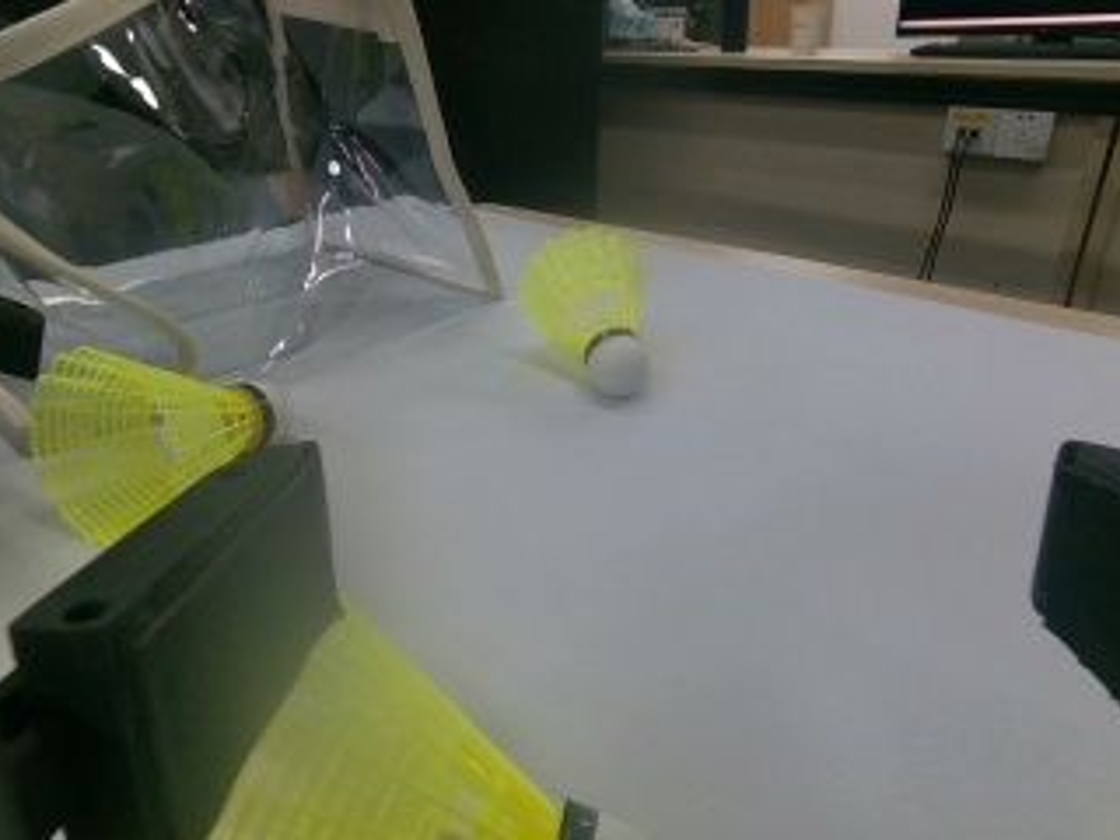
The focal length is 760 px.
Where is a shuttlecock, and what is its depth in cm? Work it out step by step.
Location: (582, 274)
Endpoints: (531, 314), (643, 310)
Apparent size = sqrt((643 - 531)^2 + (314 - 310)^2) = 112 px
Physical size ≈ 5.3 cm
Depth = focal length * physical size / apparent size = 760 * 5.3 / 112 = 36.0 cm
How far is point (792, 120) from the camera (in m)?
1.558
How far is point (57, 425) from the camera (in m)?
0.239
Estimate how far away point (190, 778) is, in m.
0.060
